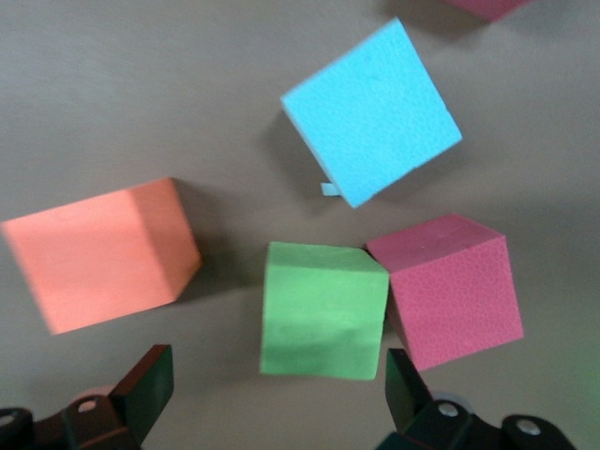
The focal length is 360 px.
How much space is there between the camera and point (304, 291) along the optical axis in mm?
175

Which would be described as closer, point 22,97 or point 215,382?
point 22,97

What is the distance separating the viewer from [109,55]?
0.665 feet

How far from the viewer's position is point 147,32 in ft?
0.66

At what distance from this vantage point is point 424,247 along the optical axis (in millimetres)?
195

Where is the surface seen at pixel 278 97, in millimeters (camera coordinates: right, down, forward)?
(-14, -77, 212)

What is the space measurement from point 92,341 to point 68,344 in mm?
16

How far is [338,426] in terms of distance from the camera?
0.873 ft

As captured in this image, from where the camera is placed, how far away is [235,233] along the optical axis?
0.23 m

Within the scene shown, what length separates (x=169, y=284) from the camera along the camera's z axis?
17.3cm

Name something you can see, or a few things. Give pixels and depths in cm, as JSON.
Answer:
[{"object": "green block", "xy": [323, 310], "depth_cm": 17.7}, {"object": "crimson block", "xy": [451, 287], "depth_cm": 17.9}]

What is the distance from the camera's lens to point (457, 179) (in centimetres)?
22.8

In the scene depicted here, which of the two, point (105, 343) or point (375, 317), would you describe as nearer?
point (375, 317)

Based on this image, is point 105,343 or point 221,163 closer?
point 221,163

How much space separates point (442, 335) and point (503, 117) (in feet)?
0.45

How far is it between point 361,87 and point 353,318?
106 mm

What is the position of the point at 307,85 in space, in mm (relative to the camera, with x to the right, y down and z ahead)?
(2, -60, 153)

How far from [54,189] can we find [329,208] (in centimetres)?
16.8
